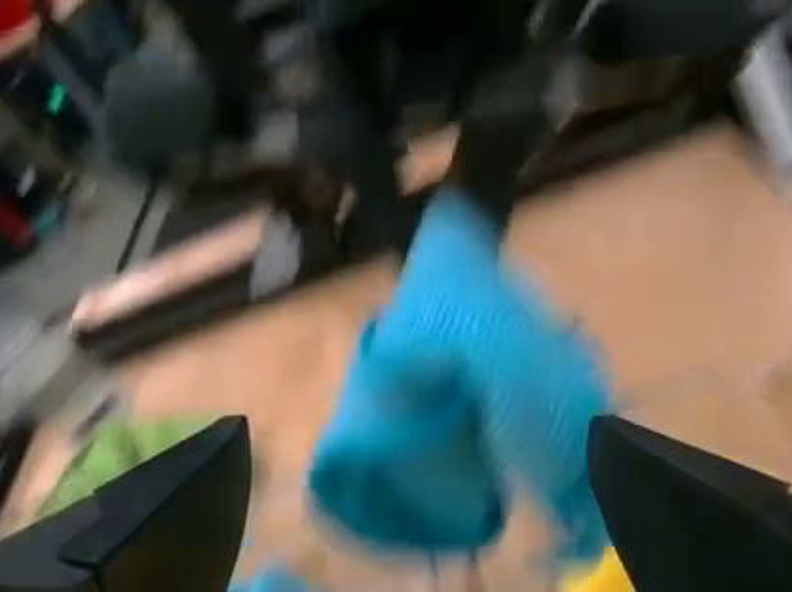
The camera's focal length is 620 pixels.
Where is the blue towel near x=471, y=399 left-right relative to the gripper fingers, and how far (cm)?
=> From here, 1.4 centimetres right.
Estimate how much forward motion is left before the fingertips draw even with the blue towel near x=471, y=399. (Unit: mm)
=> Approximately 33 millimetres.
